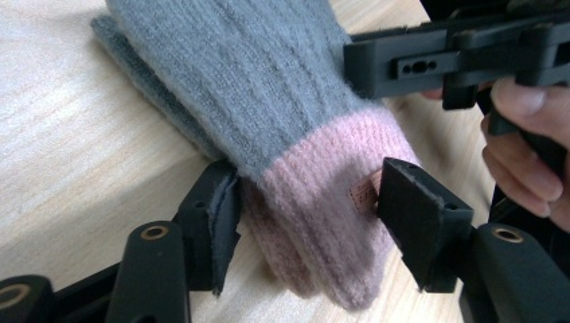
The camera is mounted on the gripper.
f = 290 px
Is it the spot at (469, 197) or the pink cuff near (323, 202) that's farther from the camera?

the spot at (469, 197)

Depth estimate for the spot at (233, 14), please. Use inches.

4.3 in

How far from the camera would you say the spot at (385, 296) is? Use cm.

14.3 cm

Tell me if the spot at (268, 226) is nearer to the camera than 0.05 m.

no

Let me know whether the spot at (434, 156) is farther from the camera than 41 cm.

no

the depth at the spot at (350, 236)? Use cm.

10.6 cm

